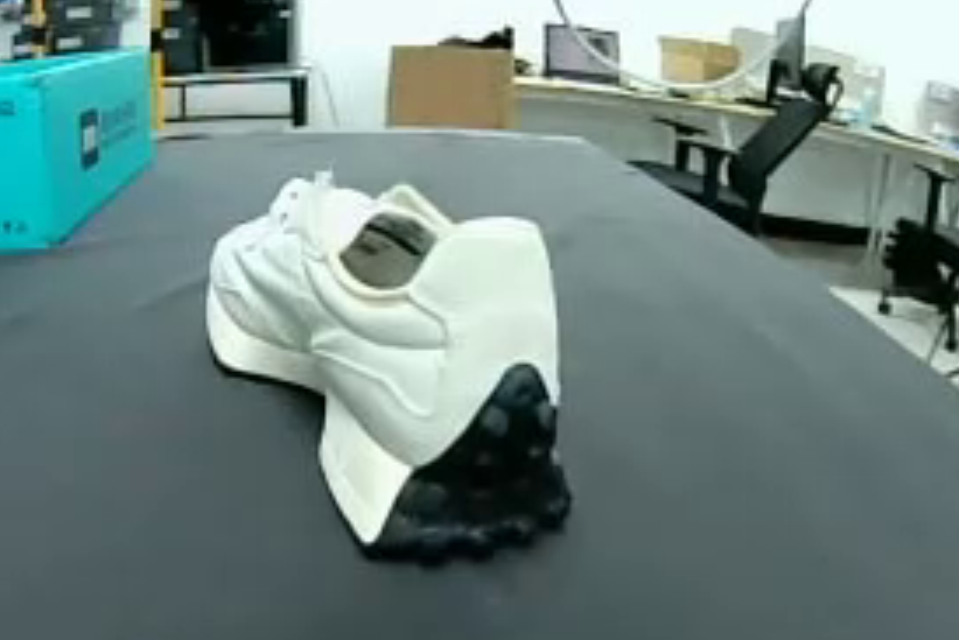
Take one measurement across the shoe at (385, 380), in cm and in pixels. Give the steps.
True size ≈ 14.5 cm
Edges: (372, 197), (398, 553)
Size in the image = √((398 − 372)² + (553 − 197)²) = 357 px
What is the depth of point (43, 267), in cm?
53.5
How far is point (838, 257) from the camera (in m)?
3.60
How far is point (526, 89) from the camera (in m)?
2.82
